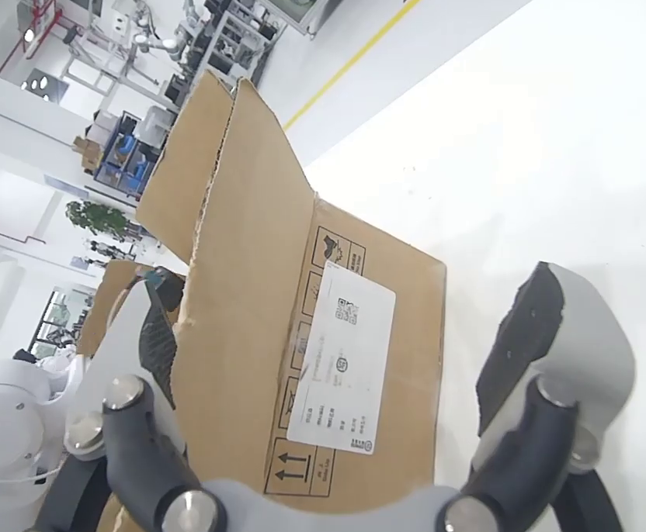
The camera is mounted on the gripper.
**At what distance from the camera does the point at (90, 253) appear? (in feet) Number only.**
21.2

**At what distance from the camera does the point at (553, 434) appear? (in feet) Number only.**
0.2

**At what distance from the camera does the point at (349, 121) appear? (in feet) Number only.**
7.2

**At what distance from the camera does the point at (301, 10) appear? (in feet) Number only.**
10.9

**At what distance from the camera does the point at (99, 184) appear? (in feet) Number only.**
17.7

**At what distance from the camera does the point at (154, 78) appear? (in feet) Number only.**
16.7

